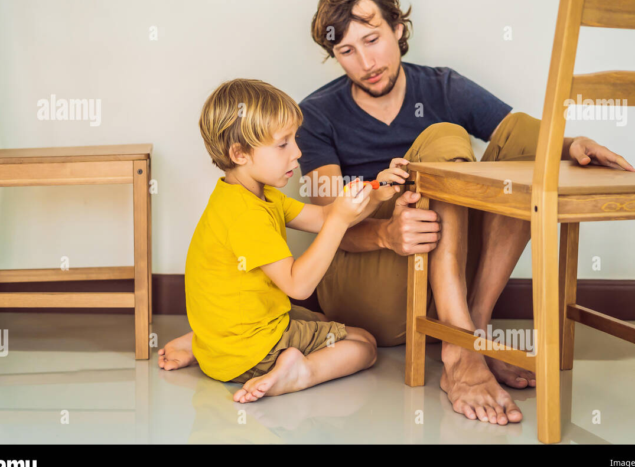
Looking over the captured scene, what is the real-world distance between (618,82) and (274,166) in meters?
0.71

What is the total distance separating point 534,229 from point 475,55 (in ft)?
3.44

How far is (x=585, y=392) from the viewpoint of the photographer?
152cm

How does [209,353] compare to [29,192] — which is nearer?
[209,353]

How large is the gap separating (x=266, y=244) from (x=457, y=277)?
0.43m

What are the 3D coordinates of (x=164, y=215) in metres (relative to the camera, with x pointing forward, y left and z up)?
(2.19, 0.49, 0.06)

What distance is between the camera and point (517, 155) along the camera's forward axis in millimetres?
1622

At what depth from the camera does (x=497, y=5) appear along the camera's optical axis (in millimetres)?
2062

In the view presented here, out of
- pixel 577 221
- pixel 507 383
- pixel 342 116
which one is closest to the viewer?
pixel 577 221

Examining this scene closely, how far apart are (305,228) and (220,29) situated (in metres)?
0.80

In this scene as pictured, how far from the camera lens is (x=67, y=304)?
5.62ft

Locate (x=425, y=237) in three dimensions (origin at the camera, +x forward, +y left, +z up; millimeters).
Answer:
(1486, -238, -9)

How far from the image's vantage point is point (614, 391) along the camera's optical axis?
5.02ft

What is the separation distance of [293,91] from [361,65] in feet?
1.17

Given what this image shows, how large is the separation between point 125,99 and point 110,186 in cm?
28

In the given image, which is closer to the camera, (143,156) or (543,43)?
(143,156)

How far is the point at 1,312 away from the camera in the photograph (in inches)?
85.8

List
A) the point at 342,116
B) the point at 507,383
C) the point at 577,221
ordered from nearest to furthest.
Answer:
the point at 577,221
the point at 507,383
the point at 342,116

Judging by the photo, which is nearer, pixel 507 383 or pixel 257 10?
pixel 507 383

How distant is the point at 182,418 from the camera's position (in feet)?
4.56

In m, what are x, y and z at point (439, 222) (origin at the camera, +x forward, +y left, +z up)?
(1.50, -0.27, 0.03)

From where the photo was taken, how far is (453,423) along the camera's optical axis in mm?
1363

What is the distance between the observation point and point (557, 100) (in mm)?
1157
